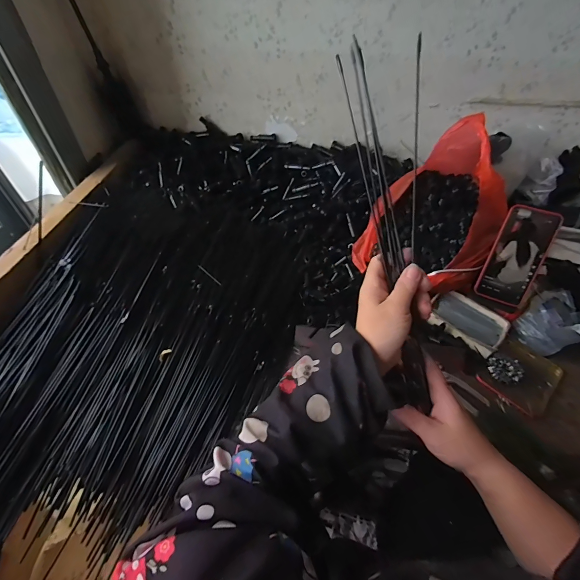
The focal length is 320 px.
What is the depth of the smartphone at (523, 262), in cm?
55.3
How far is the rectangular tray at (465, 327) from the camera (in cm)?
58.4
